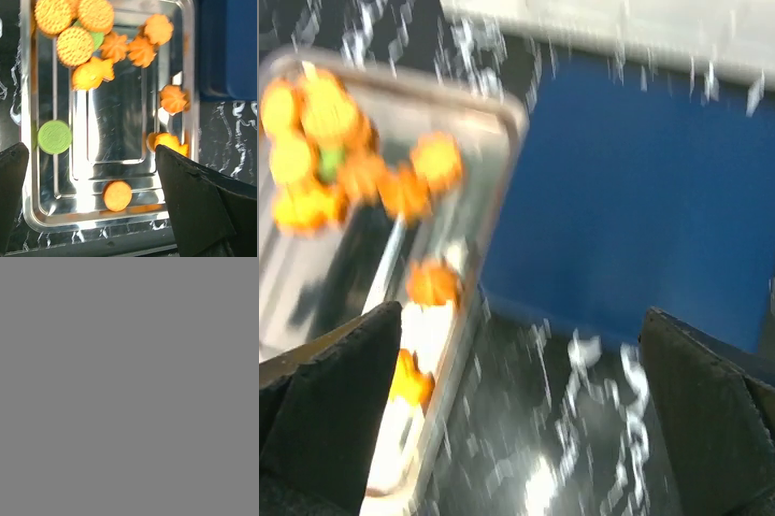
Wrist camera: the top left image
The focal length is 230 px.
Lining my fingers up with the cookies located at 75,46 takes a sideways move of 3 centimetres left.
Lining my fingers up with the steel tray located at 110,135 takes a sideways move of 2 centimetres right.
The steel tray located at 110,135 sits 32 centimetres from the camera.
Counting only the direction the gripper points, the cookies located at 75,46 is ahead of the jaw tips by 18 centimetres.
